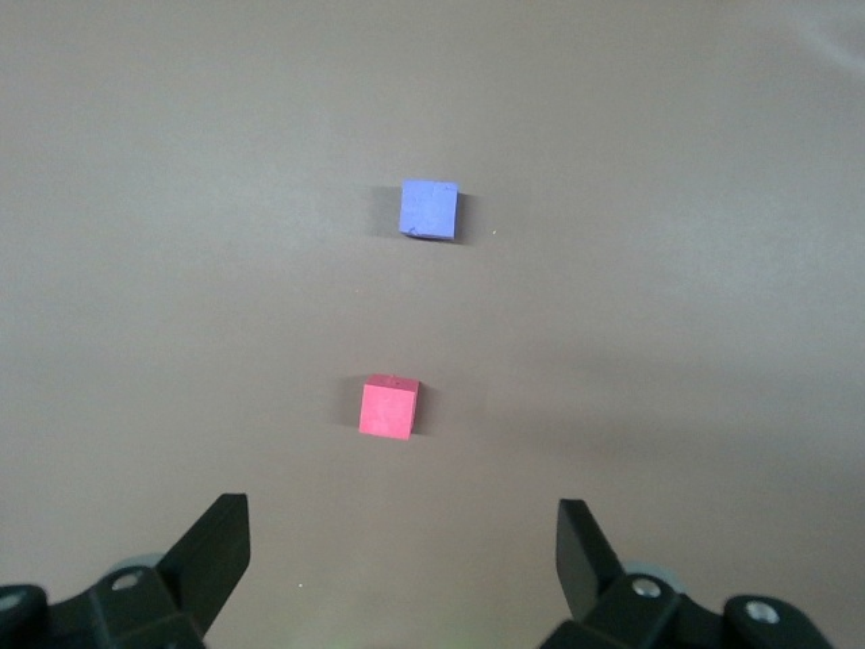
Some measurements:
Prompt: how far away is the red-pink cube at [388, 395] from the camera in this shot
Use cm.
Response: Its depth is about 61.1 cm.

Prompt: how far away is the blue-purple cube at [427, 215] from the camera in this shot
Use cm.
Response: Its depth is about 58.4 cm.

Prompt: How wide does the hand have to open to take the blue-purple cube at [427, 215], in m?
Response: Around 0.060 m across.

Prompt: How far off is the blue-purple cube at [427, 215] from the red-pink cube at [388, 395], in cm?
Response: Just about 21.0 cm.

